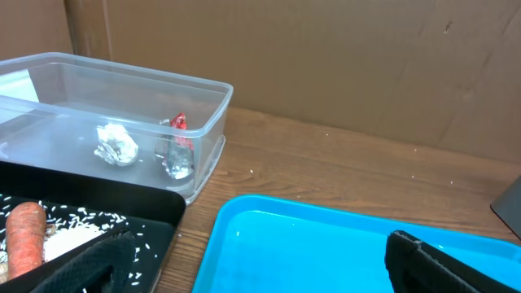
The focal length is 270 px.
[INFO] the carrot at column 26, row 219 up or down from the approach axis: down
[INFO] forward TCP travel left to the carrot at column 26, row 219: 0.116 m
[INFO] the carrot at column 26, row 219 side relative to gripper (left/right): left
